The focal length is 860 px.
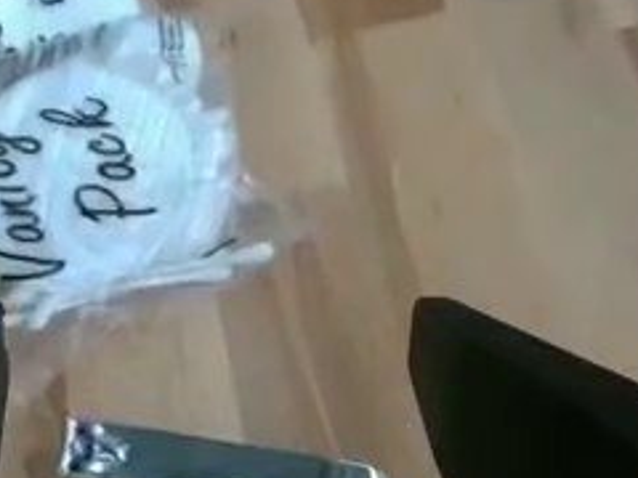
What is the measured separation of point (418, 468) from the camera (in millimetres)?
220

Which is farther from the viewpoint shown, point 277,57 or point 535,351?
point 277,57

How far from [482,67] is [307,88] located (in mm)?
52

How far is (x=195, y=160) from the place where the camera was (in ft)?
0.702

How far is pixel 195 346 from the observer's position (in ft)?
0.750

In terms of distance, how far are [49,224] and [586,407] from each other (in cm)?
15.5

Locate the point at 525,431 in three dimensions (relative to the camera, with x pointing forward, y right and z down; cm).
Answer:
(8.7, 1.9, 1.8)

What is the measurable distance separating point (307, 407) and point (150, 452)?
0.136 ft

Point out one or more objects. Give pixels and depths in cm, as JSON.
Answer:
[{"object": "silvery nail clipper", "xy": [224, 471], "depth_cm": 21.1}, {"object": "vanity pack", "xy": [75, 184], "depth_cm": 20.8}]

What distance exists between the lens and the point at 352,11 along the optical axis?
27.2 cm

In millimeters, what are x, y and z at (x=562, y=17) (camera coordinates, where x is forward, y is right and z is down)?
(274, 71, -67)

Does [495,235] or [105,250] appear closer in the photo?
[105,250]

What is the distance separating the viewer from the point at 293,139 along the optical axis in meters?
0.254

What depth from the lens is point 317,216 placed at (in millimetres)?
245

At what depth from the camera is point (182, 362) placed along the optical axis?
22.7 cm

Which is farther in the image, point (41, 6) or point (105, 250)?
point (41, 6)

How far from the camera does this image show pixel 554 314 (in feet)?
0.780

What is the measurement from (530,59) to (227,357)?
0.414 ft
